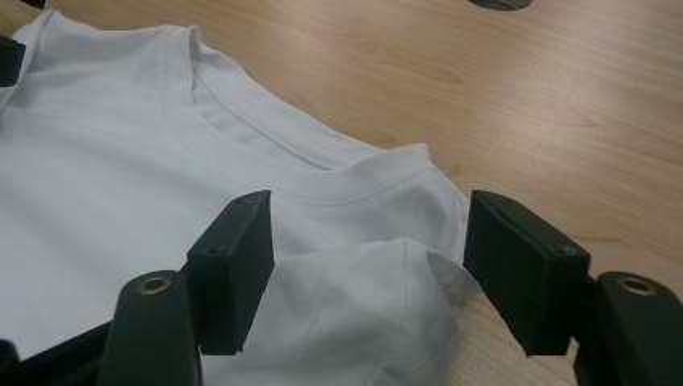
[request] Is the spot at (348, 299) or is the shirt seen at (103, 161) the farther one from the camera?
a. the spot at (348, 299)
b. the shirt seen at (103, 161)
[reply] b. the shirt seen at (103, 161)
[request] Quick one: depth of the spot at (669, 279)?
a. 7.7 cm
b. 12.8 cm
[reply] b. 12.8 cm
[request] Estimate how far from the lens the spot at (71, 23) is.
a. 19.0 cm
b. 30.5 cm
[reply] a. 19.0 cm
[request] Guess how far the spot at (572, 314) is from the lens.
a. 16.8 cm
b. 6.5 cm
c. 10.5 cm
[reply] b. 6.5 cm
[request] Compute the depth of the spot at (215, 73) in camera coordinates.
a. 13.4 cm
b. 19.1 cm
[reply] b. 19.1 cm
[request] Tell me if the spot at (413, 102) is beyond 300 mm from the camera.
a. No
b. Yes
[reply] a. No
